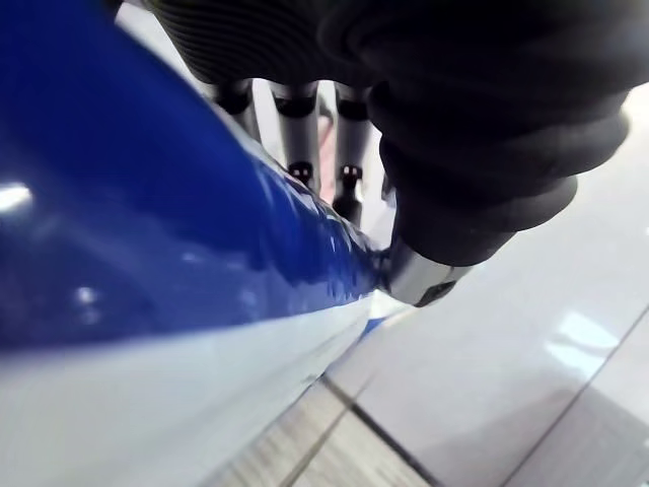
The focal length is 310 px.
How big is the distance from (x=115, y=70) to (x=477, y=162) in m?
0.082

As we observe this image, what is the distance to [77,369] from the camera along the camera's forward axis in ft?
0.151

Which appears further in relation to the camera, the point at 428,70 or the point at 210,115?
the point at 210,115

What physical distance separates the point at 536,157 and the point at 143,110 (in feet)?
0.284

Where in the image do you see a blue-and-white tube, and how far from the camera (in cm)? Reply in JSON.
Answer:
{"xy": [152, 254], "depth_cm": 5.2}

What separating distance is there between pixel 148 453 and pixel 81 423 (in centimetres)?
1.7

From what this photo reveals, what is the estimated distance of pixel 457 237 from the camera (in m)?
0.090

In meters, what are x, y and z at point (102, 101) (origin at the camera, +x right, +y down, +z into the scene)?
(-0.051, -0.033, 0.067)

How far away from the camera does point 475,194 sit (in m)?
0.073

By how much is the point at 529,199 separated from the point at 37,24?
110 millimetres

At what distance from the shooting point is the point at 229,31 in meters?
0.075

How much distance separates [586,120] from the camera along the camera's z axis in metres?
0.055

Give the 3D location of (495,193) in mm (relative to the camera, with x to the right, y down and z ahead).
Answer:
(37, -14, 70)

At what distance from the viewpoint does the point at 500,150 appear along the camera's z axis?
62mm

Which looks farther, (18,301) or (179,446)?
(179,446)

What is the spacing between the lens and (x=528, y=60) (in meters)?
0.048

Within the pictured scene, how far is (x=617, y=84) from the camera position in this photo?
0.050m
